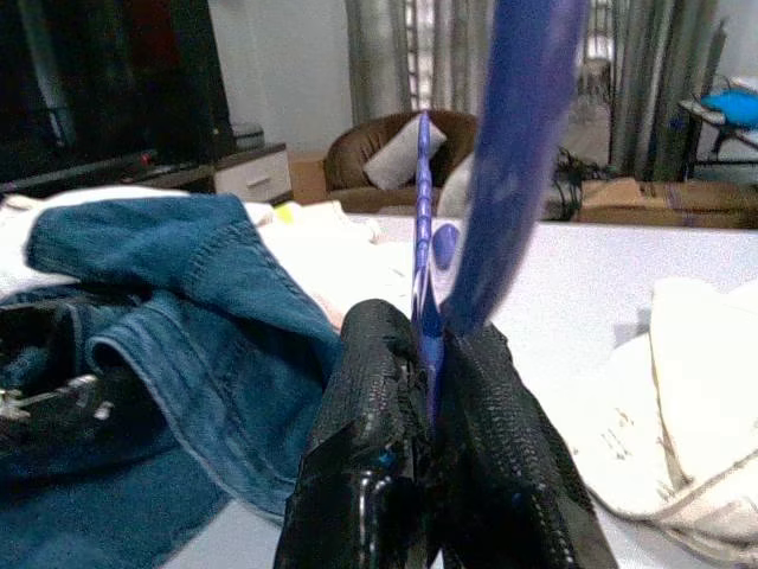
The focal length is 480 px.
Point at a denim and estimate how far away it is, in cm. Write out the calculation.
Position in the image: (230, 346)
Endpoints: (142, 200), (268, 514)
Size in the image = √((268 - 142)² + (514 - 200)²) = 338 px
Real size ≈ 18.2 cm
Depth = focal length · real size / size in the image = 480 · 18.2 / 338 = 25.8 cm
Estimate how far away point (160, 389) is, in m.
0.227
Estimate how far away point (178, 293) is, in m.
0.257
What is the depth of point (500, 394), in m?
0.065
